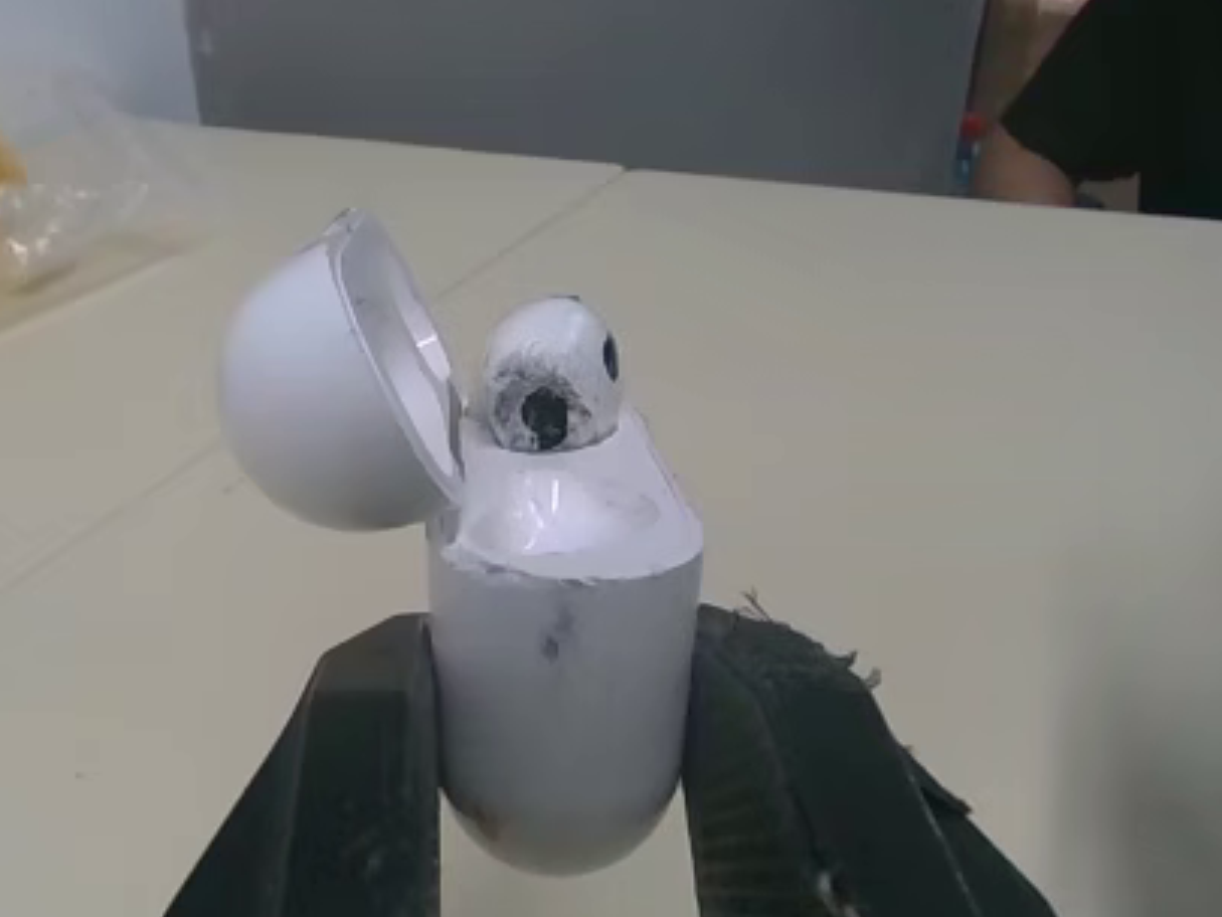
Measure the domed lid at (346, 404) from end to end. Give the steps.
True size ≈ 2.0 cm
Opposite edges: (269, 276), (415, 519)
Apparent size = √((415 - 269)² + (519 - 276)²) = 283 px
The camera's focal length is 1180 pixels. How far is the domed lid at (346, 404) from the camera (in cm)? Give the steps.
Depth = focal length · true size / apparent size = 1180 · 2.0 / 283 = 8.3 cm
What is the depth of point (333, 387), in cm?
7.8
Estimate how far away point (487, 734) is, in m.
0.08
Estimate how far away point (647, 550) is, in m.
0.08
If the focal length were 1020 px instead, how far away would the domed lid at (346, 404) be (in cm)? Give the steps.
Depth = focal length · true size / apparent size = 1020 · 2.0 / 283 = 7.2 cm
